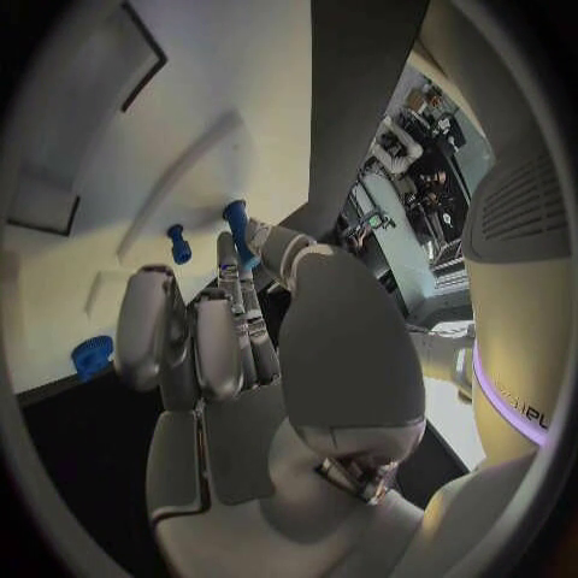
> Let me know the depth of point 388,184.
About 234.1 centimeters.
> Measure the straight-line distance from point 371,125 to point 186,292.
About 29.8 centimeters.
> i need the depth for the small blue peg at 236,228
About 11.9 centimeters.
